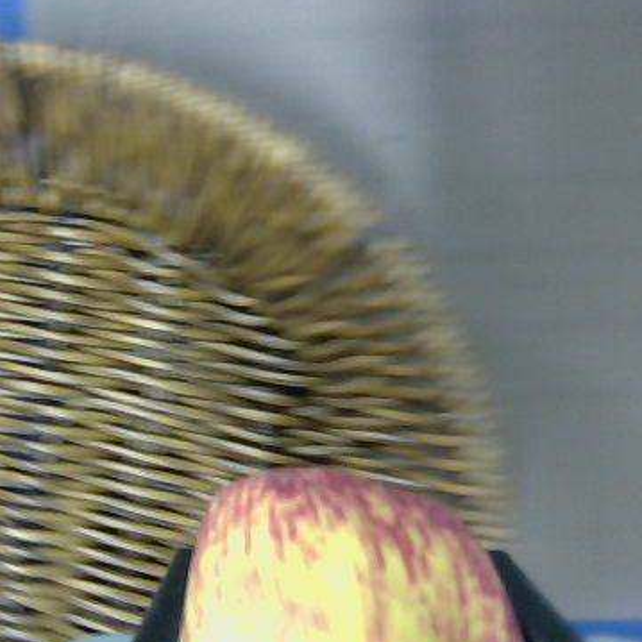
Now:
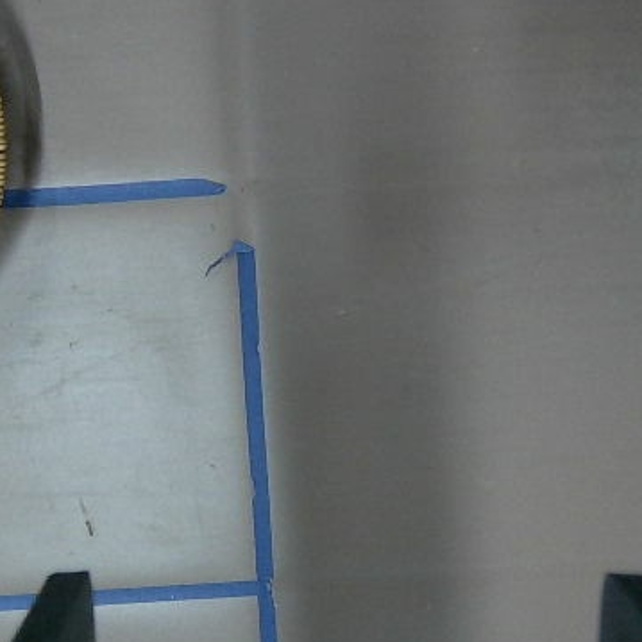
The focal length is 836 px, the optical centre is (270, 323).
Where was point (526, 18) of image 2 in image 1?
out of view
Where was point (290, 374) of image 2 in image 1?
out of view
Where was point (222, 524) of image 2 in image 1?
out of view
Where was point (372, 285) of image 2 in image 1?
out of view
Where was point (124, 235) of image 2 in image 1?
out of view
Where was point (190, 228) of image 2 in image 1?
out of view
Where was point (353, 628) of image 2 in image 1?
out of view
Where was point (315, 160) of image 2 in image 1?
out of view
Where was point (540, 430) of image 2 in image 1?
out of view
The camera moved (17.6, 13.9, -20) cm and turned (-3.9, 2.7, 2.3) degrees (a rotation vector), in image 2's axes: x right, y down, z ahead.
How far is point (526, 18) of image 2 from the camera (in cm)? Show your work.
In image 1: out of view, so can't triangulate
Estimated depth ≈ 43.2 cm
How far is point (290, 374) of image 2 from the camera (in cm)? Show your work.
In image 1: out of view, so can't triangulate
Estimated depth ≈ 47.2 cm
